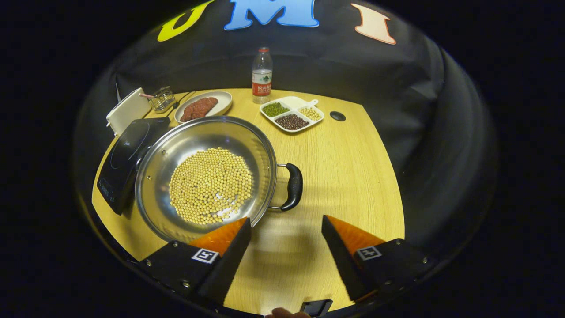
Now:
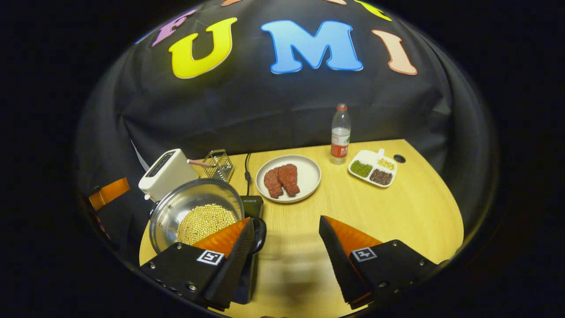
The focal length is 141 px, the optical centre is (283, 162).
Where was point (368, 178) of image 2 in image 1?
[273, 118]
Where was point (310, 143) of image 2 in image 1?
[247, 87]
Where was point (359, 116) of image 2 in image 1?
[302, 67]
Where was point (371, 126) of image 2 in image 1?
[317, 78]
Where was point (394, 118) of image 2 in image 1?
[349, 77]
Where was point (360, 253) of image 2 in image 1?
on the gripper
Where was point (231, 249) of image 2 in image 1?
on the gripper
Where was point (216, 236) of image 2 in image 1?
on the gripper
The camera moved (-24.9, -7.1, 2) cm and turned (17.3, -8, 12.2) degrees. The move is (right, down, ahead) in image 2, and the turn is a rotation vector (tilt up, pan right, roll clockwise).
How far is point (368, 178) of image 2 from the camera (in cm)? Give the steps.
Same point in image 1: (273, 118)
Lens distortion: too large to triangulate
Estimated depth: about 37.7 cm
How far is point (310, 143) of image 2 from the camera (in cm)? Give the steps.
Same point in image 1: (247, 87)
Lens distortion: too large to triangulate
Estimated depth: about 60.4 cm
